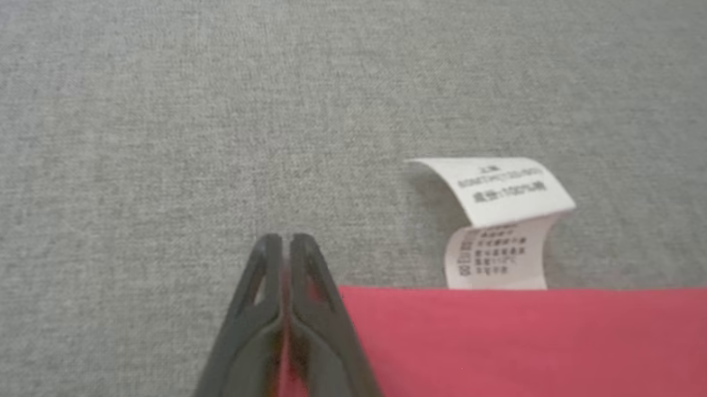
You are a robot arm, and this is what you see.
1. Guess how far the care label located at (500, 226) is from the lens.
roughly 11.5 cm
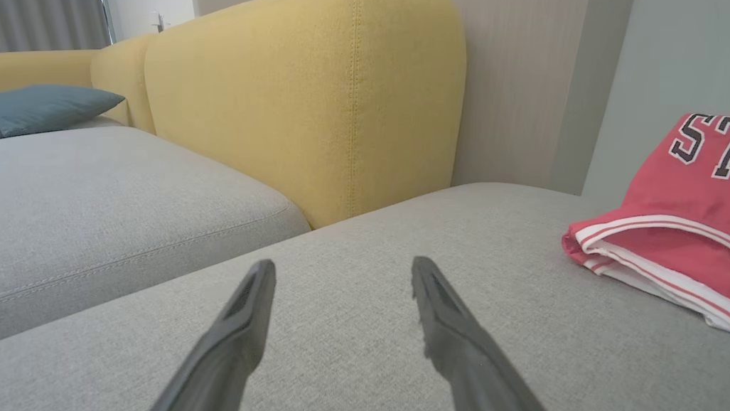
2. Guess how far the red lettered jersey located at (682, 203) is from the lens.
roughly 29.2 cm
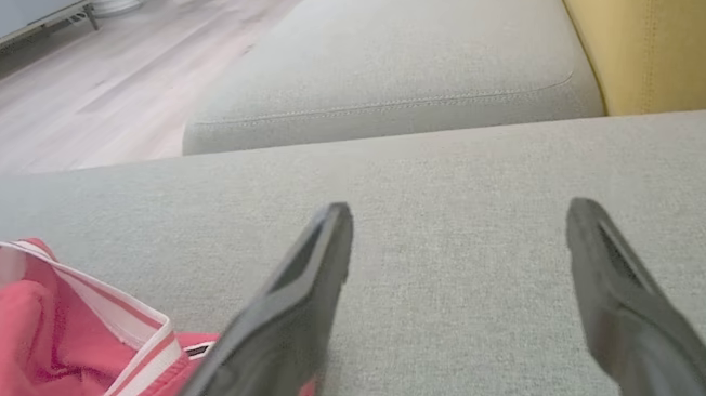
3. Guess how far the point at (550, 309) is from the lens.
roughly 26.4 cm
